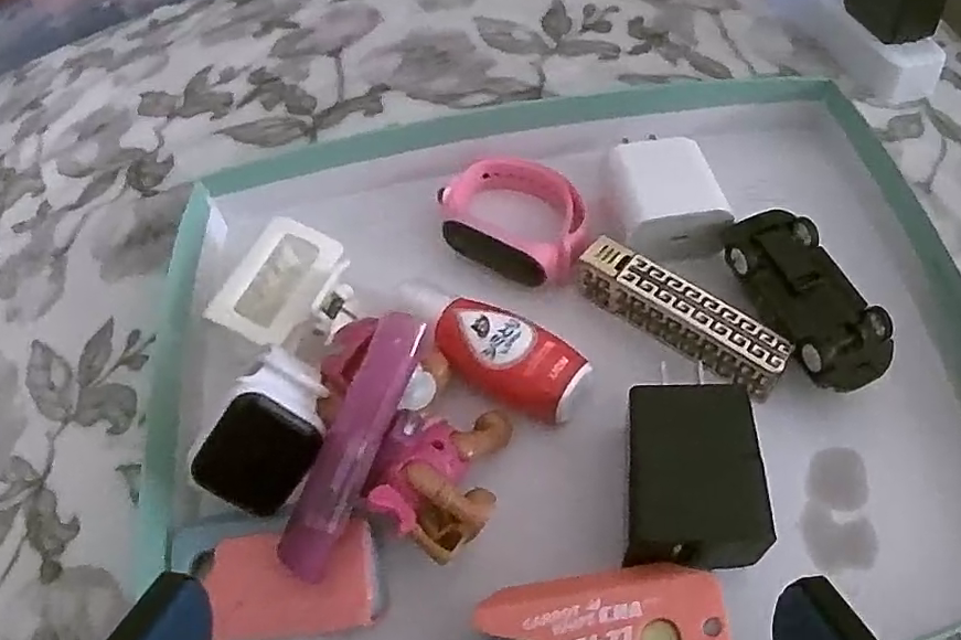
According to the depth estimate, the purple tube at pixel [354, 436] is 188 millimeters from the camera.
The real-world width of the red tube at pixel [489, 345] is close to 28 millimeters.
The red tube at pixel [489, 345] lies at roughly 221 millimeters from the camera.
